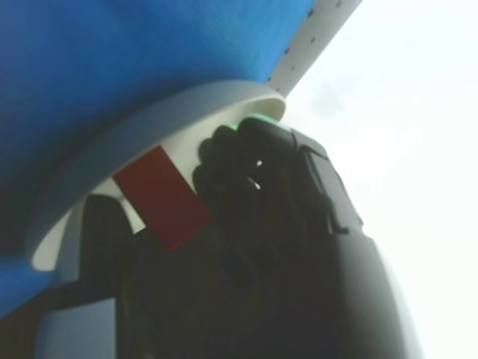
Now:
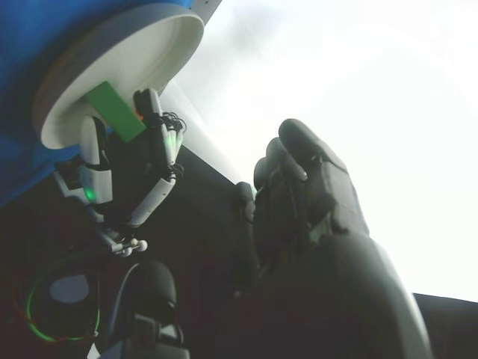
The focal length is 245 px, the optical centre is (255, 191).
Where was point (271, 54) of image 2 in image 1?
[380, 125]
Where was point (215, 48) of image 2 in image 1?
[302, 116]
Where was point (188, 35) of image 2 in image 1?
[267, 114]
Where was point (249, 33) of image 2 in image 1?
[351, 98]
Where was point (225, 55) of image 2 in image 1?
[314, 124]
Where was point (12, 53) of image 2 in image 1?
out of view
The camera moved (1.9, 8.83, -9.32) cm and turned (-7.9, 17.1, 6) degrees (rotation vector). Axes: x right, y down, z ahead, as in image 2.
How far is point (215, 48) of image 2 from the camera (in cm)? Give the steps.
Same point in image 1: (302, 116)
Lens distortion: small
Corrected for the turn = (302, 116) rotated by (7.9, -17.1, -6) degrees = (218, 77)
Disparity in y = 77 - 48 = 29 px
Pixels from centre = 77 - 191 = -114 px
Depth = (focal length × move down - pixels from centre × move ahead) / disparity = (245 × 8.83 - (-114) × (-9.32)) / 29 = (2163.35 - 1062.48) / 29 = 1100.87 / 29 = 38.0 cm
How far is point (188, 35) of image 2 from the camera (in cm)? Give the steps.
Same point in image 1: (267, 114)
Lens distortion: small
Corrected for the turn = (267, 114) rotated by (7.9, -17.1, -6) degrees = (180, 74)
Disparity in y = 74 - 35 = 39 px
Pixels from centre = 74 - 191 = -117 px
Depth = (focal length × move down - pixels from centre × move ahead) / disparity = (245 × 8.83 - (-117) × (-9.32)) / 39 = (2163.35 - 1090.44) / 39 = 1072.91 / 39 = 27.5 cm
